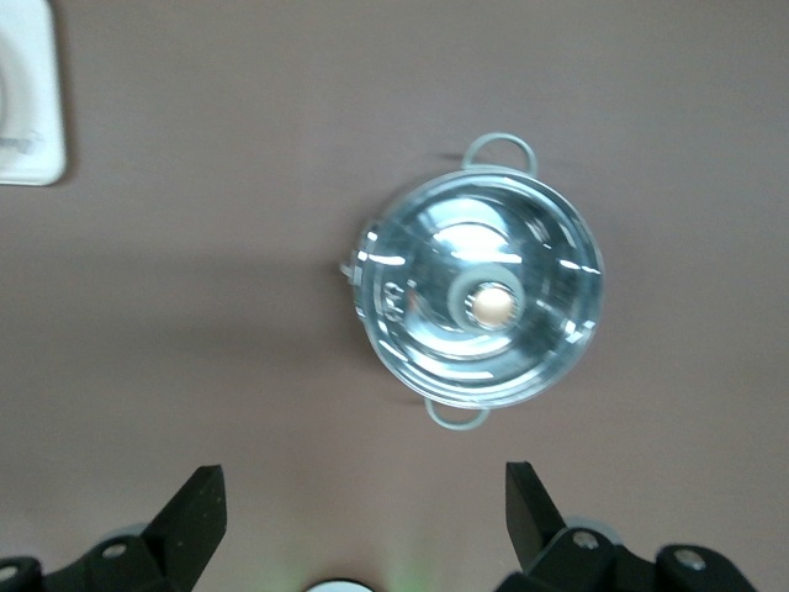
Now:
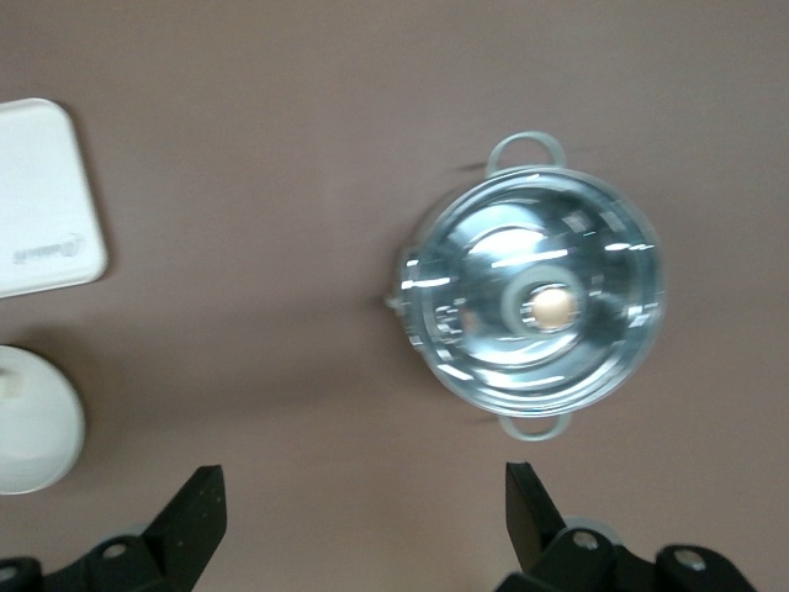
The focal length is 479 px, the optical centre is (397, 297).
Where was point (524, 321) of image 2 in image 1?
[466, 314]
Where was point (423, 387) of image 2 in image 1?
[358, 358]
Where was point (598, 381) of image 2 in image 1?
[522, 385]
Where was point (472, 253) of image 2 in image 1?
[433, 239]
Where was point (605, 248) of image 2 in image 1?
[560, 263]
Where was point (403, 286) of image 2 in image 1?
[359, 257]
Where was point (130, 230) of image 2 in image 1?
[95, 140]
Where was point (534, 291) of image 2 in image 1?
[478, 287]
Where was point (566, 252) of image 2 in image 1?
[520, 258]
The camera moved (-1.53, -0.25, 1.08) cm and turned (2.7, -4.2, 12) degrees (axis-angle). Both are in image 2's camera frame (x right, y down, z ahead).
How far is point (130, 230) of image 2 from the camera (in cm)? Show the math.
In image 1: (95, 140)
Lens distortion: small
With the camera's turn undone = (95, 140) rotated by (-2.7, 4.2, -12) degrees = (123, 229)
Parallax in x = 123 - 130 = -7 px, too small to triangulate
Estimated depth ≈ 57.8 cm
